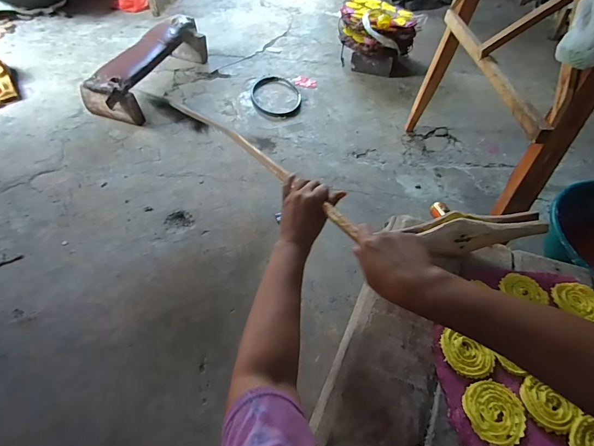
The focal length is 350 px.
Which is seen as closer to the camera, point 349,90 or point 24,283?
point 24,283

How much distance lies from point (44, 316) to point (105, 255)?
0.200 metres

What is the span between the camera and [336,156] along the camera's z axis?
1.317 metres

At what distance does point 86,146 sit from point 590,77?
1479mm

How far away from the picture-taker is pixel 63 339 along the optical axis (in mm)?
833

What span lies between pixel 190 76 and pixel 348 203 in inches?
40.87

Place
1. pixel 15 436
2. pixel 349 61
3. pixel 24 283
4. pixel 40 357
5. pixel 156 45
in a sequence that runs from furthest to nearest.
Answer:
pixel 349 61, pixel 156 45, pixel 24 283, pixel 40 357, pixel 15 436

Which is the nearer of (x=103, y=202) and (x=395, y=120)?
(x=103, y=202)

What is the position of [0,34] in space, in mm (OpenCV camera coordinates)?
(-1498, -958, 1920)

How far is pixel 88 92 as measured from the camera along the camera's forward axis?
1.386 meters

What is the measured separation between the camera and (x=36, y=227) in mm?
1084

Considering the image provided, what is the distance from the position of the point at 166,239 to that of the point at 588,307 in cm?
101.0

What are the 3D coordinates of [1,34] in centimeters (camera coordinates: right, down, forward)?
(-149.3, -96.0, 192.3)

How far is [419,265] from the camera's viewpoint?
14.56 inches

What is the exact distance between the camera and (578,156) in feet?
4.309

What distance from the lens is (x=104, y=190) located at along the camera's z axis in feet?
3.923

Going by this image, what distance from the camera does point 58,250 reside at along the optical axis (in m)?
1.023

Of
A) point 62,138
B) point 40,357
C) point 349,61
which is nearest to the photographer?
point 40,357

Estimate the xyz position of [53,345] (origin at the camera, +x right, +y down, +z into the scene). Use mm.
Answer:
(-545, 276, 826)

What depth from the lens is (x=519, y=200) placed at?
0.762 m

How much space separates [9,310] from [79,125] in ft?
2.608

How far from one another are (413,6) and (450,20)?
1.361 metres

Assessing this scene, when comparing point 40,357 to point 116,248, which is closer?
point 40,357
